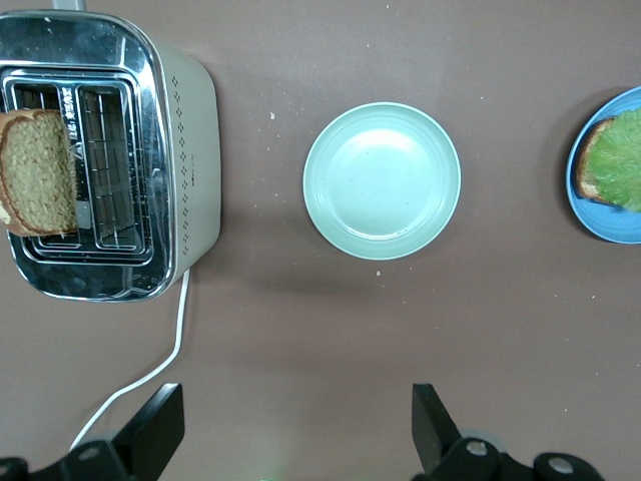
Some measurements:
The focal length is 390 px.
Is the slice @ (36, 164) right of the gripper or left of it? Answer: Left, no doubt.
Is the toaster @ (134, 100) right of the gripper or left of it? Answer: Left, no doubt.
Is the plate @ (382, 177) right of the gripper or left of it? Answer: Right, no doubt.
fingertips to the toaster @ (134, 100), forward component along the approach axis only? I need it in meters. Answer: Around 0.169m to go.
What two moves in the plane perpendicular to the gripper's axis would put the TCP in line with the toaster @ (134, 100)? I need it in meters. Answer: It's 0.146m to the left and 0.167m up in the gripper's frame.
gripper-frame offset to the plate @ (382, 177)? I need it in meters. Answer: The fingertips will meet the plate @ (382, 177) after a gripper-frame move of 0.085m to the right, 0.119m up and 0.355m forward.
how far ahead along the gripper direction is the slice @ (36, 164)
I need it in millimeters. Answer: Roughly 165mm ahead of the tips.
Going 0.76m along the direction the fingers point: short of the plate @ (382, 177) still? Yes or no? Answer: No
